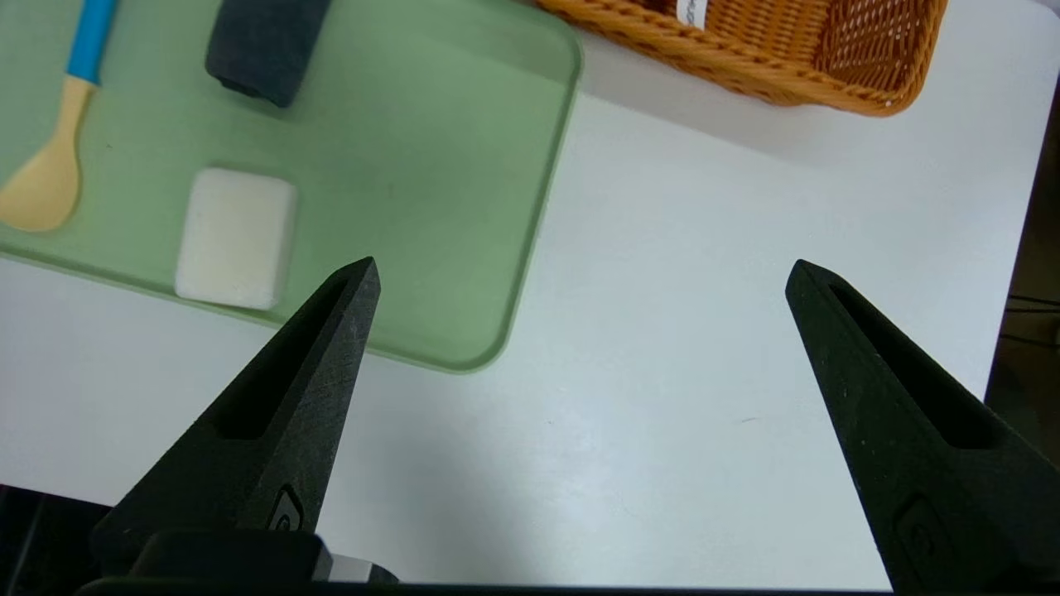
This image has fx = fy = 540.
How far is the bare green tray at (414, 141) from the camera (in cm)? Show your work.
Real span ≈ 31.1 cm
Opposite edges: (102, 87), (543, 203)
Span in the image = √((543 - 102)² + (203 - 87)²) = 456 px
Depth = focal length × real span / span in the image = 540 × 31.1 / 456 = 36.8 cm
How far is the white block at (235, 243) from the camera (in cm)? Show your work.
Real span ≈ 8.5 cm
Opposite edges: (225, 303), (248, 174)
Span in the image = √((248 - 225)² + (303 - 174)²) = 131 px
Depth = focal length × real span / span in the image = 540 × 8.5 / 131 = 35.0 cm
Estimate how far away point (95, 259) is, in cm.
35.6
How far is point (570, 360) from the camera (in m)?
0.399
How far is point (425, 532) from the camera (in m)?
0.381
